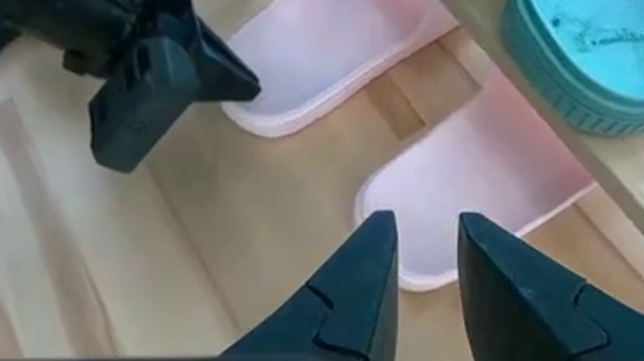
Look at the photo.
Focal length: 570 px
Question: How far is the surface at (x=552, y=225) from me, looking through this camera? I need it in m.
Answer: roughly 0.344 meters

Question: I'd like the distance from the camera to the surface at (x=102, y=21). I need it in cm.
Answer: roughly 27.4 centimeters

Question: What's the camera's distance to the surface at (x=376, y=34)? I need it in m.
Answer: roughly 0.384 meters

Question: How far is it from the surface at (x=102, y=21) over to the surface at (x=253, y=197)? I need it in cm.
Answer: roughly 13.4 centimeters

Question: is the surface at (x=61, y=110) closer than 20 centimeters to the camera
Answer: no

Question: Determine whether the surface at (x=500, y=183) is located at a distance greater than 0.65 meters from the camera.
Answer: no

